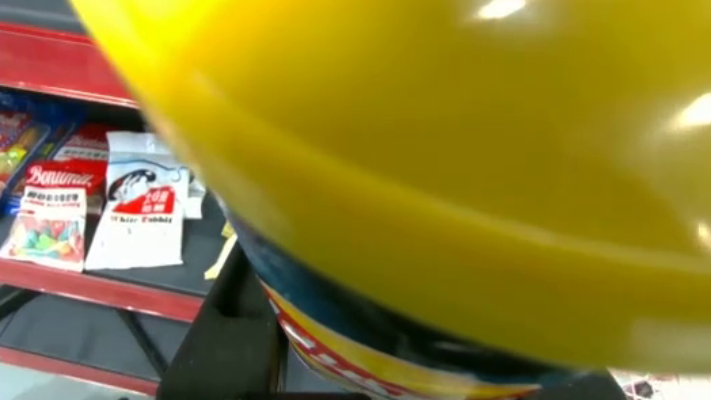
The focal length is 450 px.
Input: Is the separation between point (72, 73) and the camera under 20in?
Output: yes
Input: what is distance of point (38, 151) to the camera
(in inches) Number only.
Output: 26.8
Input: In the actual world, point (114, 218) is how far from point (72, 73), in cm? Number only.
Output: 41.3
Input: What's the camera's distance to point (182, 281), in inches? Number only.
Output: 24.4
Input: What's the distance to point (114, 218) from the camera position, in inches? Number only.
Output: 24.7
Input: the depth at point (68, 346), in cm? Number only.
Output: 92.6
